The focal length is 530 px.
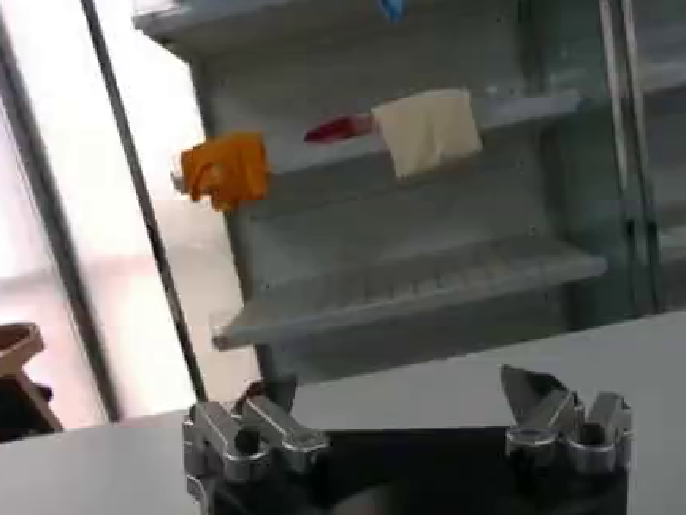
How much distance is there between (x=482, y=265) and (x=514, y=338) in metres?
0.34

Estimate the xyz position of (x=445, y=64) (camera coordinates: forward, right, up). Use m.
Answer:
(1.452, 0.288, 0.536)

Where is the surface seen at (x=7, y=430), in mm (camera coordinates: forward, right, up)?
(1644, -1006, -520)

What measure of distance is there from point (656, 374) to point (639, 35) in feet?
4.09

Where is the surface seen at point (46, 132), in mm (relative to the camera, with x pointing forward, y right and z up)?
(1843, -982, 415)

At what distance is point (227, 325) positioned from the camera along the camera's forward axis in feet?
4.24

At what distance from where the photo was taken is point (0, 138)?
1.88 metres

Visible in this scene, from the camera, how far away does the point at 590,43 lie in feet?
3.28

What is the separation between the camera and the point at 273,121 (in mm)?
1540

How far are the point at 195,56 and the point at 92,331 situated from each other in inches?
42.00

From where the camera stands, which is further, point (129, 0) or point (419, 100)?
point (129, 0)

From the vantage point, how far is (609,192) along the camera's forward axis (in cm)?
104.2

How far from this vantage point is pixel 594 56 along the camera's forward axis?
3.253 feet

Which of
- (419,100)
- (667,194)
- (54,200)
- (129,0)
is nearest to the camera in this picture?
(419,100)

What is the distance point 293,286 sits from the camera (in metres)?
1.53

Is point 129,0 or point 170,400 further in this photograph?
point 170,400

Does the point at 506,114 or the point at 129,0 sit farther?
the point at 129,0

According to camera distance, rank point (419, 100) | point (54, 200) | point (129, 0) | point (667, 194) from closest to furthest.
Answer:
point (419, 100) < point (667, 194) < point (129, 0) < point (54, 200)

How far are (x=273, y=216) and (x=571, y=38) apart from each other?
896 millimetres

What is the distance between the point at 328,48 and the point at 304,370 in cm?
92.8

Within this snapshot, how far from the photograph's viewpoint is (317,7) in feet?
3.92

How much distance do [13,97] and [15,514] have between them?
5.611 feet

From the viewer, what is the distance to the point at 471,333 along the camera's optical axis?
1511 mm
